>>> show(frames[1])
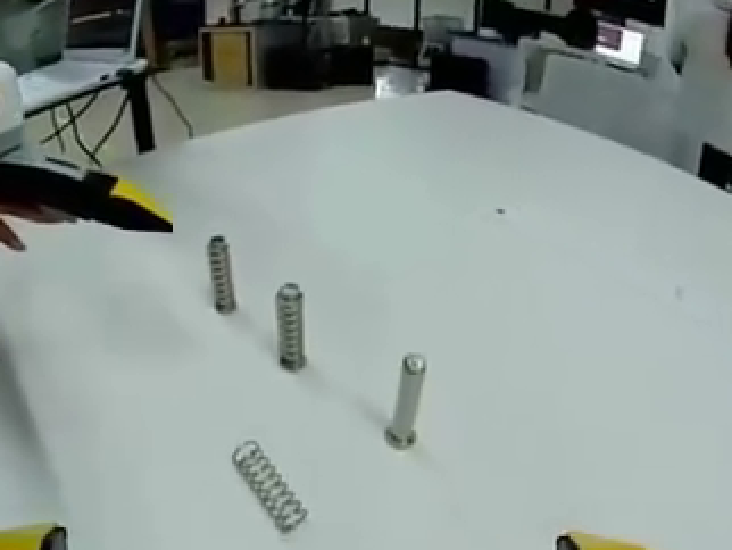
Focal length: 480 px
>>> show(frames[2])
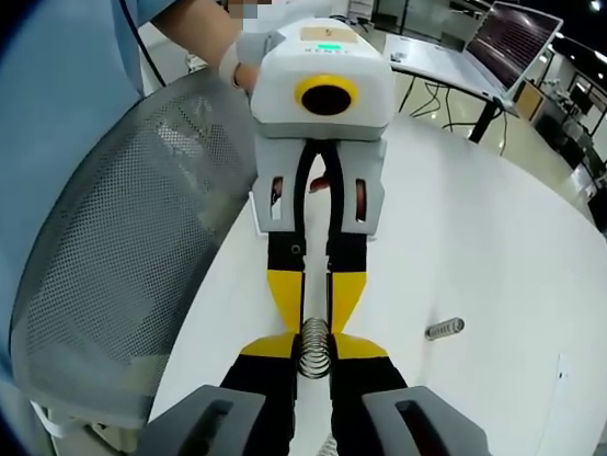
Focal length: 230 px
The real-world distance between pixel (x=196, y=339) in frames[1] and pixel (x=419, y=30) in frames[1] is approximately 563 centimeters.
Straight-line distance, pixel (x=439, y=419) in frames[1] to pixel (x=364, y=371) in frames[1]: 6 centimeters.
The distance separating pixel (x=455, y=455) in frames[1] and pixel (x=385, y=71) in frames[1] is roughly 535 centimeters.
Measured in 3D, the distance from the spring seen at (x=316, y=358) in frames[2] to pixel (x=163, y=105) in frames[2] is 28 centimeters.
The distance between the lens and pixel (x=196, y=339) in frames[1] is 32 centimeters.
